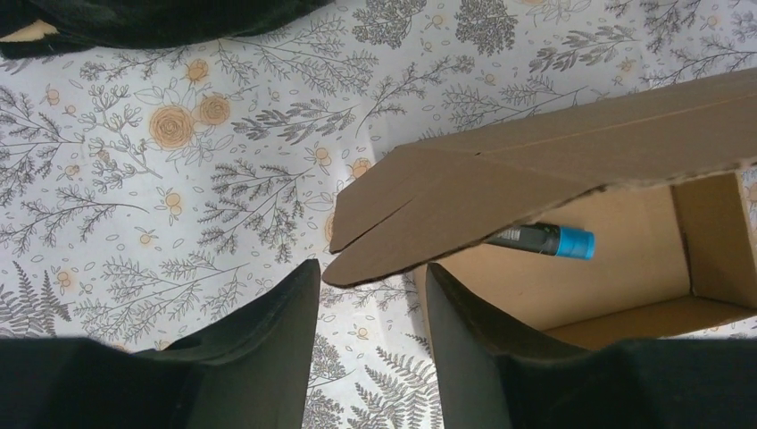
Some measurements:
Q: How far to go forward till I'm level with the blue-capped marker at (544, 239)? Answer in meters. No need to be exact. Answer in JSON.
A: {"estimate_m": 0.12}
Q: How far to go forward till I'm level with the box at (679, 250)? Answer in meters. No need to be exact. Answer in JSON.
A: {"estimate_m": 0.12}
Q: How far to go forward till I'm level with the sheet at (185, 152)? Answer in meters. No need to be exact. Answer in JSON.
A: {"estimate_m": 0.18}
